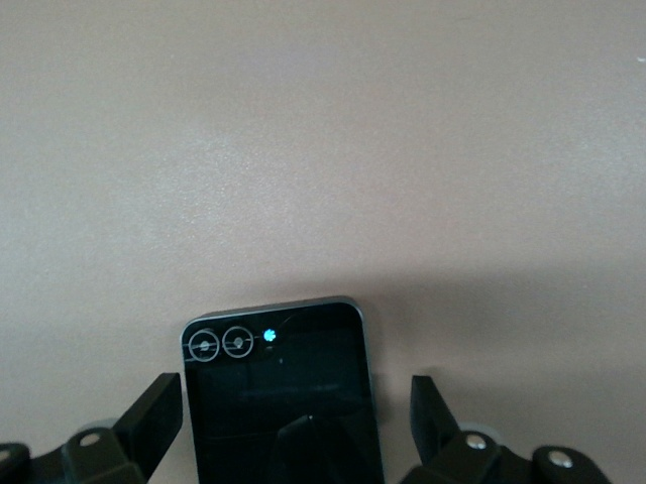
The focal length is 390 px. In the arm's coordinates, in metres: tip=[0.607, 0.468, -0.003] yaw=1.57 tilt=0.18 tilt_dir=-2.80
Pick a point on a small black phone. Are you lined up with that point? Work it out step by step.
Small black phone: at (284, 398)
Where the gripper would land: (299, 385)
Error right in the picture ≈ -0.005 m
Error up in the picture ≈ -0.003 m
Picture right, in the arm's axes = (cos(yaw), sin(yaw)) = (cos(1.57), sin(1.57)) = (0.001, 1.000)
Picture up, in the arm's axes = (-sin(yaw), cos(yaw)) = (-1.000, 0.001)
Move = error right · picture right + error up · picture up = -0.005 · (0.001, 1.000) + (-0.003) · (-1.000, 0.001) = (0.003, -0.005) m
Target = tip + move = (0.607, 0.468) + (0.003, -0.005) = (0.610, 0.463) m
Distance to move = √(0.003² + (-0.005)²) = 0.006 m
Lined up (within 0.02 m)? 0.006 < 0.02, so yes
